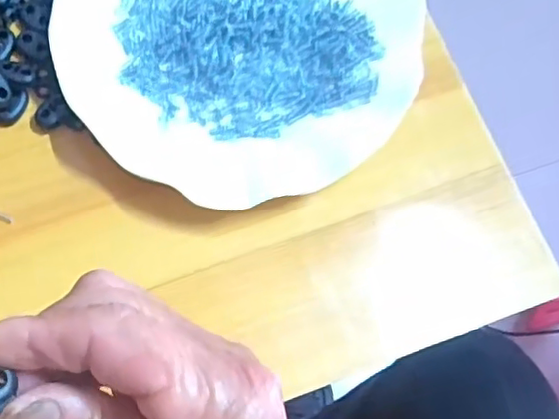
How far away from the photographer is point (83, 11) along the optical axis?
1.079 ft

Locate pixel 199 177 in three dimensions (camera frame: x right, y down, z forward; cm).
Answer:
(-4.1, -1.5, 31.3)

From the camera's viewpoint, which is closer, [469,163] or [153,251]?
[153,251]

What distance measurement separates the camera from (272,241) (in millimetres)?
321

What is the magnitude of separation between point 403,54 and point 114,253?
177 mm

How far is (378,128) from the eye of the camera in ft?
1.104

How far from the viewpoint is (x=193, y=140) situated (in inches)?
12.87

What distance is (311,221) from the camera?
33.0cm

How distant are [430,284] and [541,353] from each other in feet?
1.881

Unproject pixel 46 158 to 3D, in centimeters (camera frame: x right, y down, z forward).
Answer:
(-12.2, -2.8, 31.5)

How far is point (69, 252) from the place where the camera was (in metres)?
0.297

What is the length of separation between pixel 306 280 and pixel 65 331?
0.184 metres

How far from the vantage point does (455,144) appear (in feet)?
1.198

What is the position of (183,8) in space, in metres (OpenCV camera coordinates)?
(-0.054, -0.105, 0.349)

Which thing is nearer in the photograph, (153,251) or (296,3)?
(153,251)

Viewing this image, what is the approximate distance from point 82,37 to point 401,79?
16.2cm

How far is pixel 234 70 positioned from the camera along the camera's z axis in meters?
0.342

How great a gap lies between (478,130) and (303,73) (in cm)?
9.7

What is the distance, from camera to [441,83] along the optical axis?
373 millimetres

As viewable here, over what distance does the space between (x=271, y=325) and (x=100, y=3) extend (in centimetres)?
19.1
